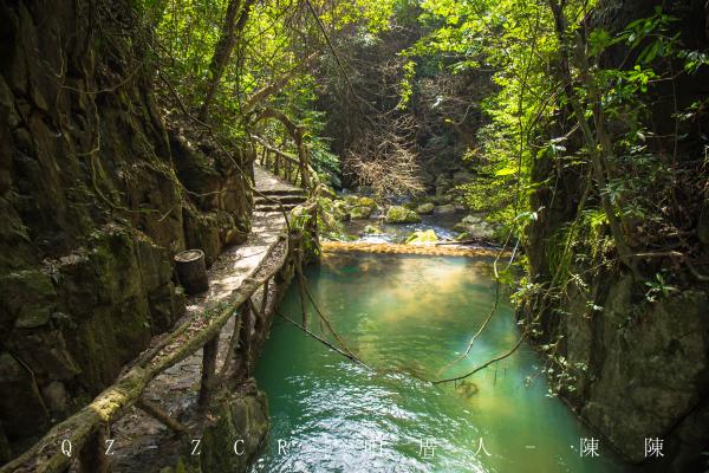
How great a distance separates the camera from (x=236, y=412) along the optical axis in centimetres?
416

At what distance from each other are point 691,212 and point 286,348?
5921 mm

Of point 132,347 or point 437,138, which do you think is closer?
point 132,347

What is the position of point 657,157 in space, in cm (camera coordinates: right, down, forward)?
(306, -79, 421)

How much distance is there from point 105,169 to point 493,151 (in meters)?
7.79

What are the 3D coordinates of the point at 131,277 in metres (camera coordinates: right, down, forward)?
(-2.25, 0.41, 4.21)

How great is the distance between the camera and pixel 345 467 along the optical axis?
4535 millimetres

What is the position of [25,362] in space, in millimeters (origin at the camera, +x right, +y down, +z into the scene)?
(-2192, 838, 2783)

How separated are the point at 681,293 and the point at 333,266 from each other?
339 inches

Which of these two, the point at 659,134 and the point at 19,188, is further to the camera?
the point at 659,134

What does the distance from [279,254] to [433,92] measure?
12.7 metres

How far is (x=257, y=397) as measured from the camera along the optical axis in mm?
4637

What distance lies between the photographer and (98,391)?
137 inches

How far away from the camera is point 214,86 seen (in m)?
6.84

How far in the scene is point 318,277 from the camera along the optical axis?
10.9 meters

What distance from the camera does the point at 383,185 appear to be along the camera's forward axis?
31.1 ft

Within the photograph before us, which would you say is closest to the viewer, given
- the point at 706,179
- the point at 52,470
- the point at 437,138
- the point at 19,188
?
the point at 52,470

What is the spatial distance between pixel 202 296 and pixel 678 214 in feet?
18.8

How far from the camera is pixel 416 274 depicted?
11.2 m

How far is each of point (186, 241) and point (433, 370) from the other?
4313 mm

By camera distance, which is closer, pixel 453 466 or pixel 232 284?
pixel 453 466

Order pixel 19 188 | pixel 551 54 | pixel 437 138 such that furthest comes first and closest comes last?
pixel 437 138 > pixel 551 54 > pixel 19 188

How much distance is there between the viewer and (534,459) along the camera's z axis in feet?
15.7
